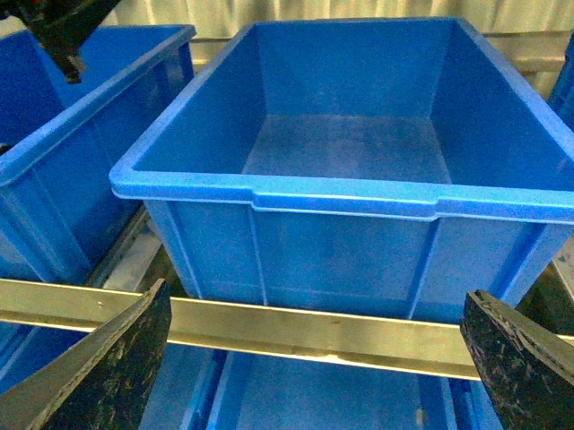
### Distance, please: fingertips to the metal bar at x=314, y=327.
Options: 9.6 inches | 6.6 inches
9.6 inches

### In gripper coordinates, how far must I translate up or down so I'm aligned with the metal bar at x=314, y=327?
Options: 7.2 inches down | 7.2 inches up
7.2 inches down

